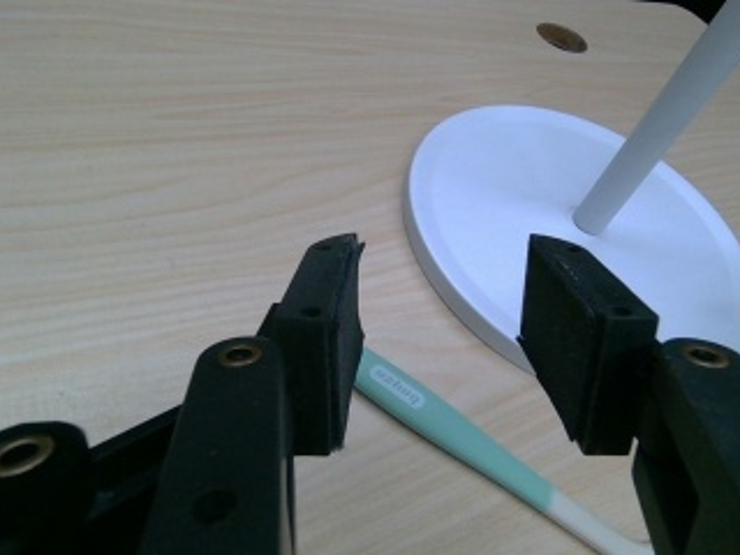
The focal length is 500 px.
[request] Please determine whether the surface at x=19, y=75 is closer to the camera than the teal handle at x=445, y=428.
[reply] No.
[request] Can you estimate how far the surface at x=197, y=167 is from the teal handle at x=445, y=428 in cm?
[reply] 17.5 centimetres.
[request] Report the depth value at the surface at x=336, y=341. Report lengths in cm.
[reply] 8.0 centimetres.
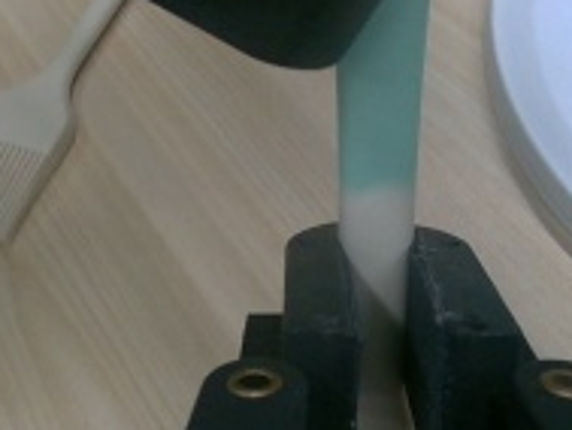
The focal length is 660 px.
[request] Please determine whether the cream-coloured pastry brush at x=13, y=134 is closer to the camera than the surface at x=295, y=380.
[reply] No.
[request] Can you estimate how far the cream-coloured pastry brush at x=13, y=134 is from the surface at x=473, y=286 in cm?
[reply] 16.8 centimetres.
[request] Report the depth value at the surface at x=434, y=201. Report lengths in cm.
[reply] 18.5 centimetres.
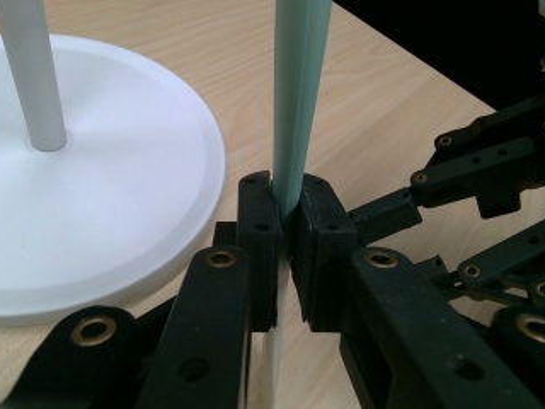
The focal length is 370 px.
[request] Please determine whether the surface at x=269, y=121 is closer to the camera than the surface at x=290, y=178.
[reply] No.
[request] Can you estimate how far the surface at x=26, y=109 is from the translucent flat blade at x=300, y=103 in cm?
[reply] 17.6 centimetres.
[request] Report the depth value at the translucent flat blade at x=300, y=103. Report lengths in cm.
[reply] 7.2 centimetres.
